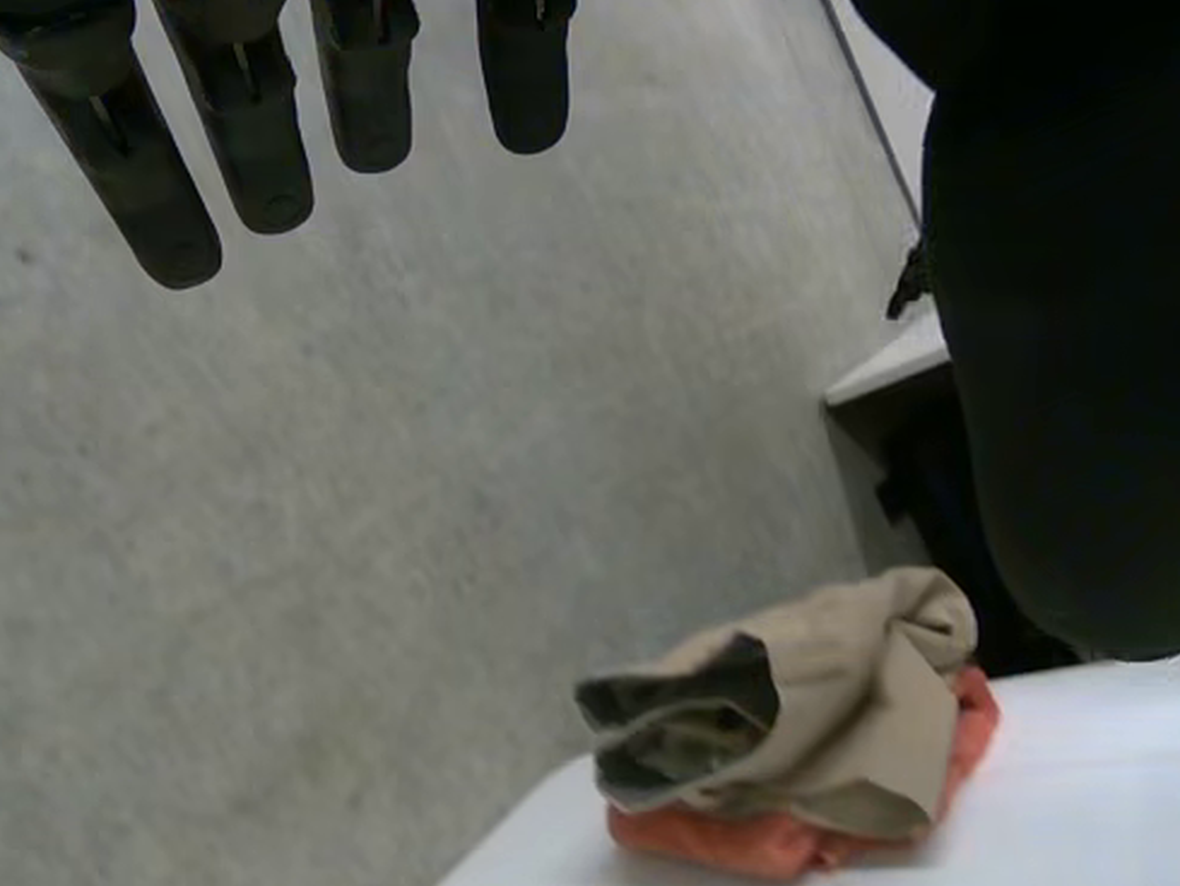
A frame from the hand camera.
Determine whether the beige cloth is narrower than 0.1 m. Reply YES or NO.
NO
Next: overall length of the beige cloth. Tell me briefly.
Roughly 0.223 m.
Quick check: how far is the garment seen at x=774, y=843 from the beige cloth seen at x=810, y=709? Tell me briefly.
About 0.091 m.
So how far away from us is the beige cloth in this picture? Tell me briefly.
Approximately 0.506 m.
